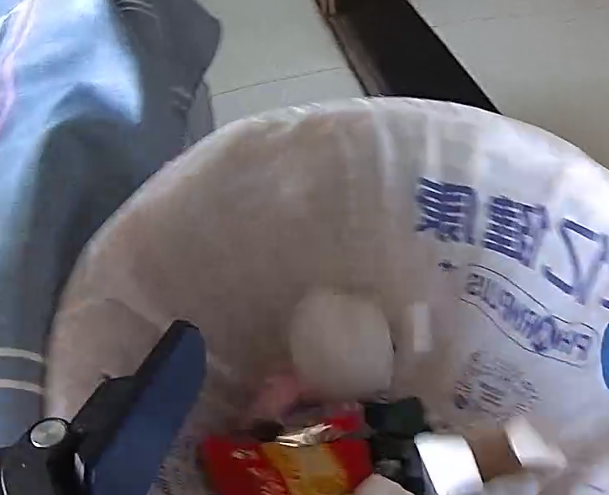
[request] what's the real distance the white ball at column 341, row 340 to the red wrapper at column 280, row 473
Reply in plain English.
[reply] Looks like 11 cm.
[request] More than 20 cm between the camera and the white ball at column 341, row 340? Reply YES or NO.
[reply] YES
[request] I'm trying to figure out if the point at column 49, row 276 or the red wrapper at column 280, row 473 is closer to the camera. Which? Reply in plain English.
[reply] I'd say the point at column 49, row 276.
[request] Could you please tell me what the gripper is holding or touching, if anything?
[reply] The visible part of the gripper does not appear to be holding or touching anything.
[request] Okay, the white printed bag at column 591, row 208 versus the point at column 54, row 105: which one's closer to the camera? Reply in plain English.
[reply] Closer: the white printed bag at column 591, row 208
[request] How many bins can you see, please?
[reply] One bin
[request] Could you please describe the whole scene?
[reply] The view looks down into a bin lined with a white plastic bag that has blue printing on it. Some rubbish lies at the bottom, and a pale rounded object appears above it. Blue-grey fabric is on the left, and a pale tiled floor with a dark strip is visible behind the bin.
